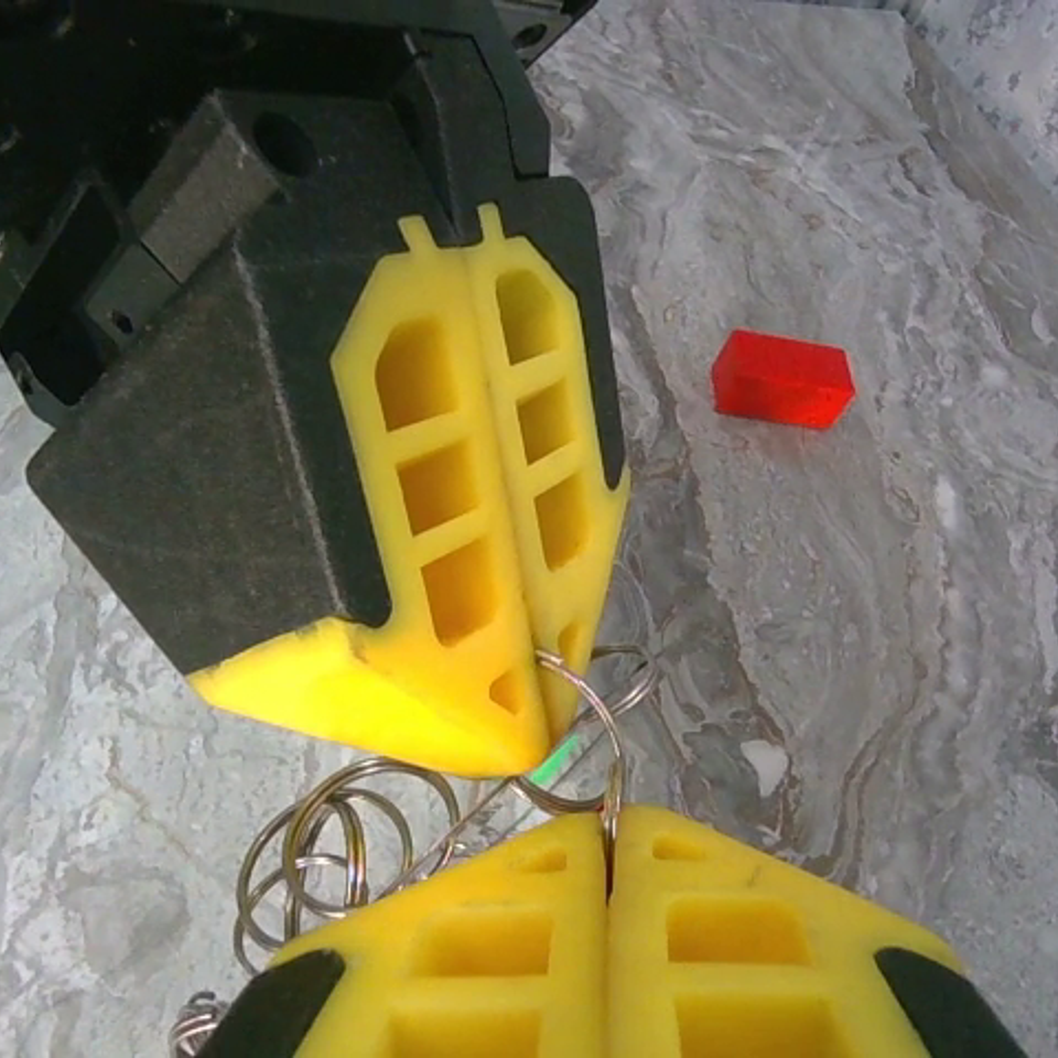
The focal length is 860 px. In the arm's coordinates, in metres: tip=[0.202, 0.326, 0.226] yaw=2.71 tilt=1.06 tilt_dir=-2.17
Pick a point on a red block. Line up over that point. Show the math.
Red block: at (779, 380)
Going straight down, the gripper lands at: (420, 1019)
Offset right in the picture ≈ 0.135 m
Offset up in the picture ≈ 0.256 m
Picture right, in the arm's axes = (cos(yaw), sin(yaw)) = (cos(2.71), sin(2.71)) = (-0.908, 0.418)
Picture up, in the arm's axes = (-sin(yaw), cos(yaw)) = (-0.418, -0.908)
Move = offset right × picture right + offset up × picture up = 0.135 × (-0.908, 0.418) + 0.256 × (-0.418, -0.908) = (-0.230, -0.176) m
Target = tip + move = (0.202, 0.326) + (-0.230, -0.176) = (-0.028, 0.150) m
Length of the move = √((-0.230)² + (-0.176)²) = 0.290 m
Already lined up (within 0.02 m)? 0.290 ≥ 0.02, so no
